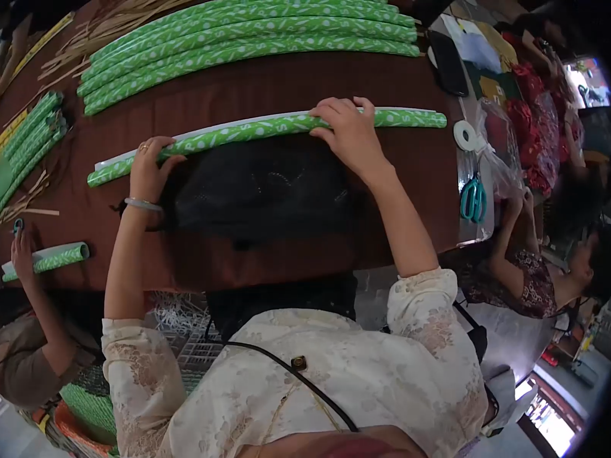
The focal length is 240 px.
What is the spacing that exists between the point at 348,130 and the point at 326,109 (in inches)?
1.82

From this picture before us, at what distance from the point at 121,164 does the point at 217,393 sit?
393 millimetres

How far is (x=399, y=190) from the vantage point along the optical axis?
1.030 feet

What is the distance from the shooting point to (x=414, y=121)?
0.354 m

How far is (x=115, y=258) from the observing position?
26.2 centimetres

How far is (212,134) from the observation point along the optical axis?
1.059ft

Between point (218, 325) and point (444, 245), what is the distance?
537mm

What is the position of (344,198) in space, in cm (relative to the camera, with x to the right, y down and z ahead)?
(6.1, -4.8, 36.4)

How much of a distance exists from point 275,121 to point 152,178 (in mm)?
212

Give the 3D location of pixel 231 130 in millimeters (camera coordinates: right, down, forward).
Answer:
(-110, -153, 326)

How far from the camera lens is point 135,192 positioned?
284 mm

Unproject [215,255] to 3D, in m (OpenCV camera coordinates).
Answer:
(-0.146, 0.043, 0.360)

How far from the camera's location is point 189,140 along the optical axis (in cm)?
31.9

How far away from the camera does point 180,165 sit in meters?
0.330

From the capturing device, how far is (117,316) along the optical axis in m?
0.238

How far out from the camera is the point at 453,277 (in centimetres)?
32.0
